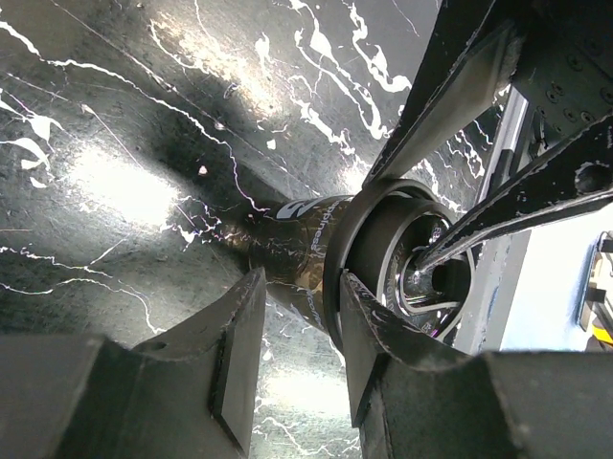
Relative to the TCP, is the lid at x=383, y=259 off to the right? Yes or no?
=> Yes.
